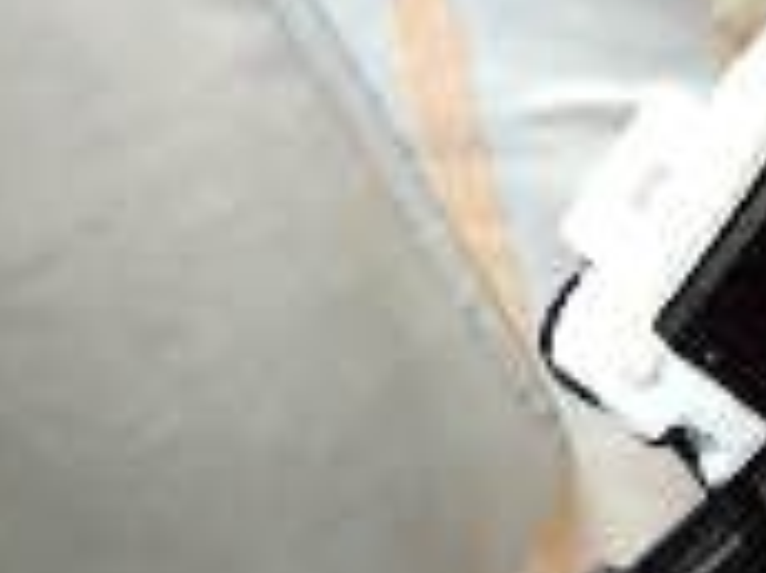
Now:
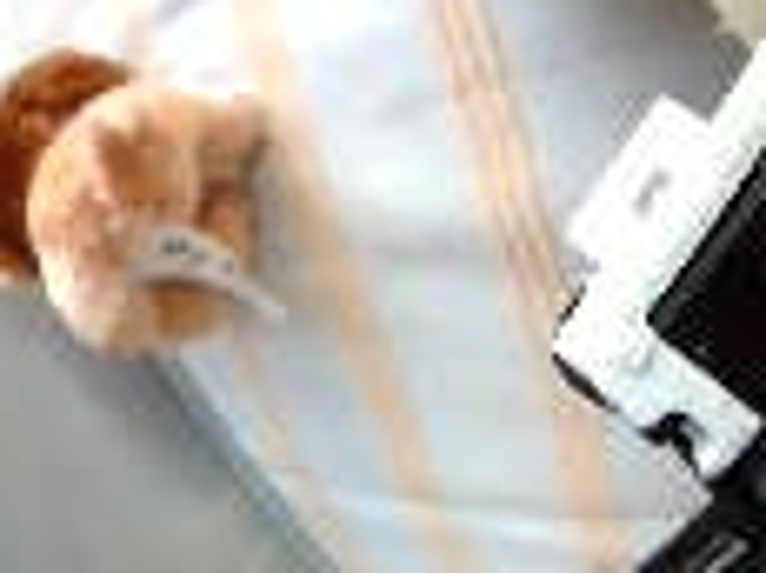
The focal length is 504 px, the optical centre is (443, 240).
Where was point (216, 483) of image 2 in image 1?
out of view
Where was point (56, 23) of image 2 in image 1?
out of view
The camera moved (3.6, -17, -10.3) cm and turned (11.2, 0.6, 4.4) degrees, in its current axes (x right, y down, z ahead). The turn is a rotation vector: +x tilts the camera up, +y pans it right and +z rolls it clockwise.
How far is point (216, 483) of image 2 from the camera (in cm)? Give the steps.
Match in image 1: out of view, so can't triangulate
Depth ≈ 21.2 cm
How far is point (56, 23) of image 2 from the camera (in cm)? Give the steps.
Match in image 1: out of view, so can't triangulate
Depth ≈ 19.9 cm
